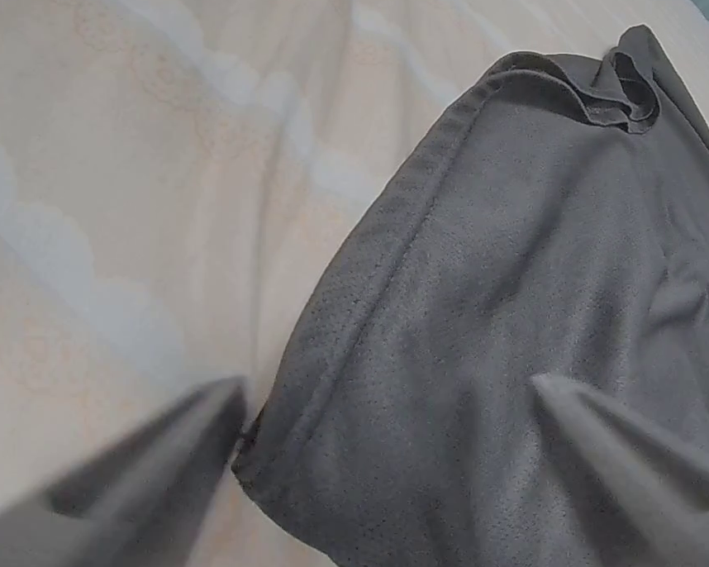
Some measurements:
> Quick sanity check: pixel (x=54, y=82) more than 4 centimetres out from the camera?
yes
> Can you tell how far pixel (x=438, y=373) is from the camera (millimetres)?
123
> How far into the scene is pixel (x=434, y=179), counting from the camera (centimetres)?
14.0
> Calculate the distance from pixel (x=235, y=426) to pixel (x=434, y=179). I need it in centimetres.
9.6
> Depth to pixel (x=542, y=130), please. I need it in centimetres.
18.4
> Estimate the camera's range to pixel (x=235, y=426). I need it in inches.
3.9
